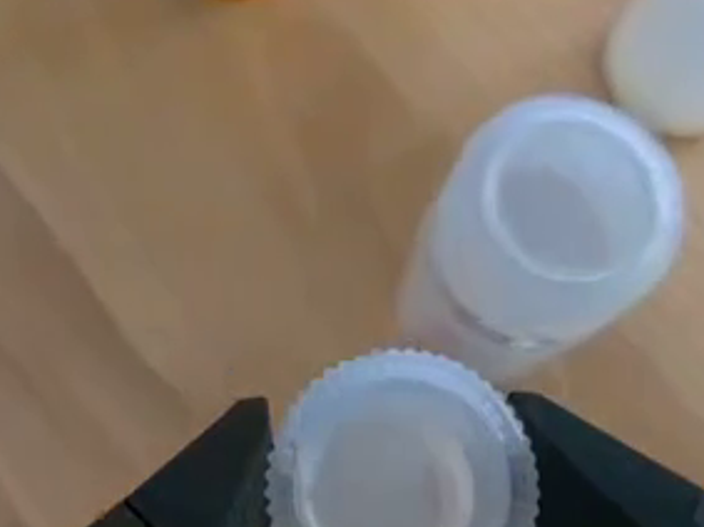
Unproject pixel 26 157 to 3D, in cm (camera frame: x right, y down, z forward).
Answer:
(-7.0, -2.3, 17.1)

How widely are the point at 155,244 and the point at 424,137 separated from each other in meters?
0.06

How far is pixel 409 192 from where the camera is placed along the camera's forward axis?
0.576ft

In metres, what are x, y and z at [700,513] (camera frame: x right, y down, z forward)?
(0.031, 0.022, 0.072)

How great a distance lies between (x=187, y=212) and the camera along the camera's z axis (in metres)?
0.17

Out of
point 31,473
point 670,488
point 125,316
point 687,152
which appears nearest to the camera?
point 670,488

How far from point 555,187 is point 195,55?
99mm

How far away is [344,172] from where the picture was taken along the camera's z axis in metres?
0.18

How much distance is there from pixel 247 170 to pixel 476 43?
0.06 metres

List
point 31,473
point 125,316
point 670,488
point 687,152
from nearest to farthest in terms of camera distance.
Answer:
point 670,488 < point 125,316 < point 687,152 < point 31,473

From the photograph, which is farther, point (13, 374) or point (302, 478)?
point (13, 374)

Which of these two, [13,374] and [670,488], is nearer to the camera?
[670,488]

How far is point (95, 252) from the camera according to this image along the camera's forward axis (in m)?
0.17

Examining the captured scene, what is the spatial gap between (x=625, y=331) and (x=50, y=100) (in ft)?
0.44

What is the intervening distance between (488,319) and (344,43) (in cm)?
8.7

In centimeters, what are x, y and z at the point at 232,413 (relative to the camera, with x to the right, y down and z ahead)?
(-1.5, 1.9, 9.9)

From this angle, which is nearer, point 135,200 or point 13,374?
point 135,200

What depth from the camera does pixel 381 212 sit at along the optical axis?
0.17 m

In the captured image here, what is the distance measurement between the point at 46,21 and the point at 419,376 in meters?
0.14

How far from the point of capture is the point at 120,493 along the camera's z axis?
292 mm

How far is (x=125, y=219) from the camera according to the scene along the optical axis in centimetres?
16.9

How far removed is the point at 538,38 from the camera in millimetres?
190

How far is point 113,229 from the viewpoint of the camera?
16.8cm
